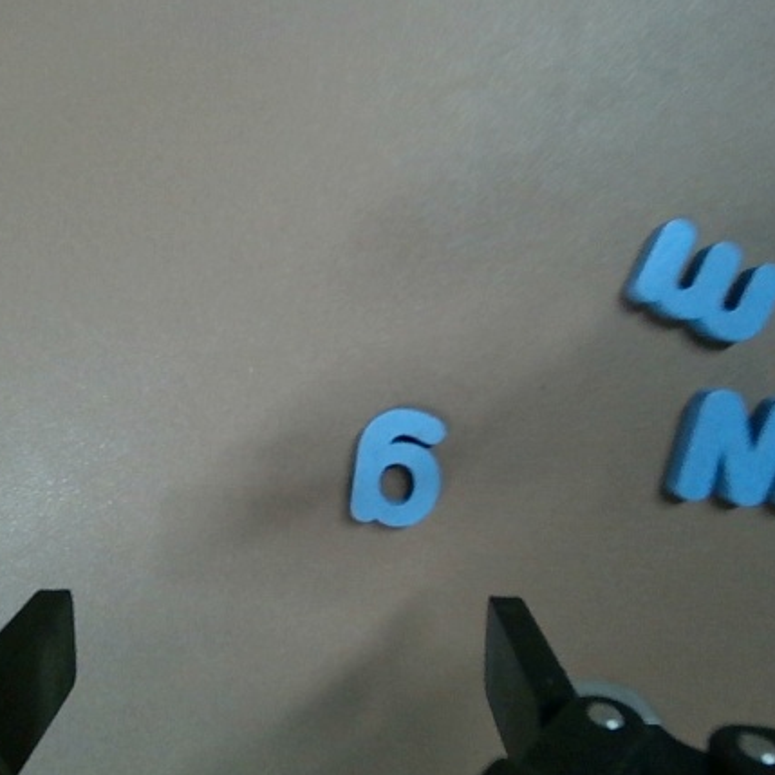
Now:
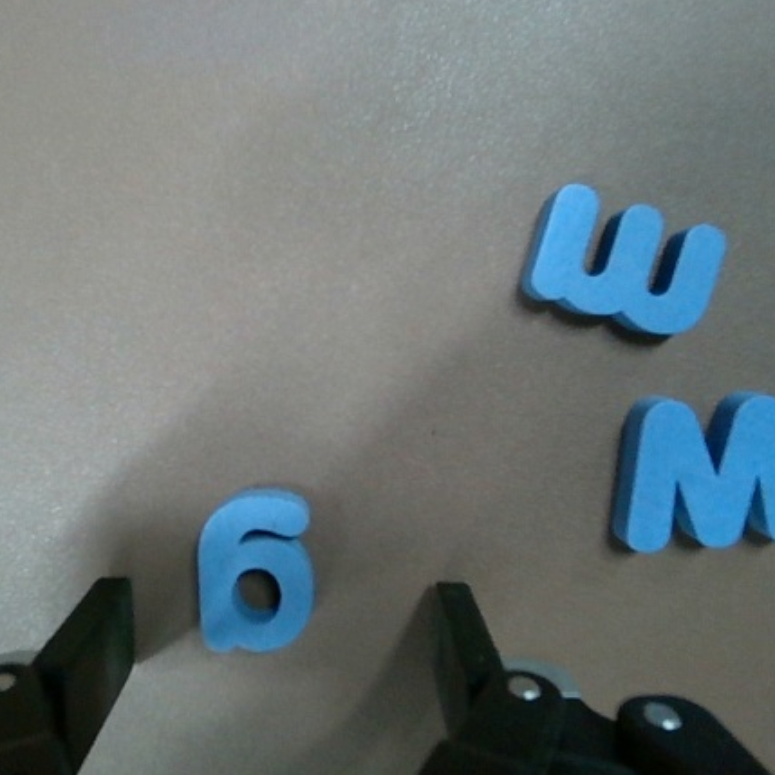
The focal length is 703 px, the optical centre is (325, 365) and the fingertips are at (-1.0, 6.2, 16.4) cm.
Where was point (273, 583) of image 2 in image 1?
[410, 477]
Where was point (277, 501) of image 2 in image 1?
[423, 417]
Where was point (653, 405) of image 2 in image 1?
[711, 392]
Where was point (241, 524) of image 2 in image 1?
[394, 429]
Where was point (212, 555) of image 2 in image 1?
[368, 448]
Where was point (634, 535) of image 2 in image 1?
[684, 487]
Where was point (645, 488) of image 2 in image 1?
[697, 454]
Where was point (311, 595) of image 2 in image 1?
[437, 491]
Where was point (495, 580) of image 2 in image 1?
[570, 508]
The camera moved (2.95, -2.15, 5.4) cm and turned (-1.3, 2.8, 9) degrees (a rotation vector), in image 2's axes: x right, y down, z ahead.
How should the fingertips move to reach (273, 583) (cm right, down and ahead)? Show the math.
In image 1: (410, 477)
Lens distortion: small
With the camera's turn undone = (410, 477) rotated by (1.3, -2.8, -9) degrees = (390, 448)
Shift in y = 448 − 583 = -135 px
Pixels from centre = 448 − 365 = 83 px
Depth = (focal length × move down − pixels from centre × move ahead) / shift = (703 × (-2.15) − 83 × 5.4) / (-135) = (-1511.45 − 448.2) / (-135) = -1959.65 / (-135) = 14.5 cm
Right of the camera = (x − centre x) × depth / focal length = (273 − 325) × 14.5 / 703 = -1.1 cm
Down from the camera = (y − centre y) × depth / focal length = (583 − 365) × 14.5 / 703 = 4.5 cm
Offset = (right, down, depth) − fingertips = (-1.1, 4.5, 14.5) − (-1.0, 6.2, 16.4) = (-0.1, -1.7, -1.9) cm
If I closed now, would that point be between the fingertips? no
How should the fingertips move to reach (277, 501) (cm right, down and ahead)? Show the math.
In image 1: (423, 417)
Lens distortion: small
With the camera's turn undone = (423, 417) rotated by (1.3, -2.8, -9) degrees = (394, 388)
Shift in x = 394 − 277 = 117 px
Pixels from centre = 394 − 325 = 69 px
Depth = (focal length × move right − pixels from centre × move ahead) / shift = (703 × 2.95 − 69 × 5.4) / 117 = (2073.85 − 372.6) / 117 = 1701.25 / 117 = 14.5 cm
Right of the camera = (x − centre x) × depth / focal length = (277 − 325) × 14.5 / 703 = -1.0 cm
Down from the camera = (y − centre y) × depth / focal length = (501 − 365) × 14.5 / 703 = 2.8 cm
Offset = (right, down, depth) − fingertips = (-1.0, 2.8, 14.5) − (-1.0, 6.2, 16.4) = (0.0, -3.4, -1.9) cm
If I closed now, would that point be between the fingertips? no
